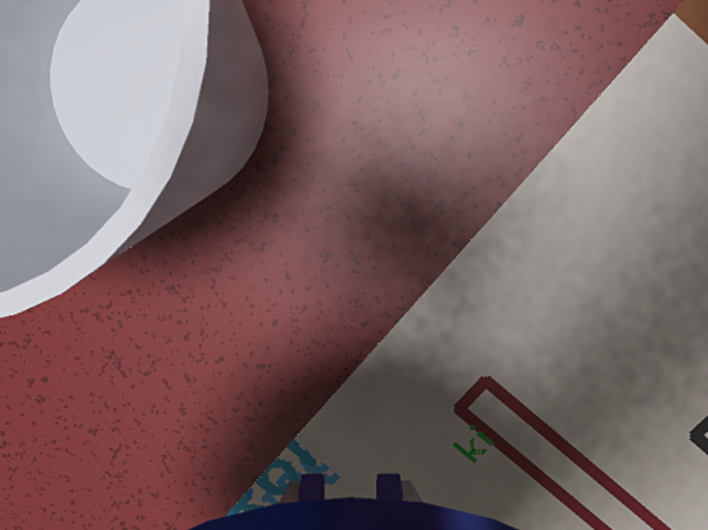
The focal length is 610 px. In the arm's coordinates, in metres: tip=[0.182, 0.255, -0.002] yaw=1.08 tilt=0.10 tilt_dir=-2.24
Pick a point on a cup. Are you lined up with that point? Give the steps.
Cup: at (87, 134)
Going straight down, the gripper lands at: (358, 447)
Gap right in the image ≈ -0.064 m
Gap up in the image ≈ 0.080 m
Image right, in the arm's axes = (cos(yaw), sin(yaw)) = (cos(1.08), sin(1.08)) = (0.471, 0.882)
Image up, in the arm's axes = (-sin(yaw), cos(yaw)) = (-0.882, 0.471)
Move = gap right * image right + gap up * image up = -0.064 * (0.471, 0.882) + 0.080 * (-0.882, 0.471) = (-0.101, -0.019) m
Target = tip + move = (0.182, 0.255) + (-0.101, -0.019) = (0.081, 0.236) m
Length of the move = sqrt((-0.101)^2 + (-0.019)^2) = 0.103 m
Lined up (within 0.02 m)? 0.103 >= 0.02, so no
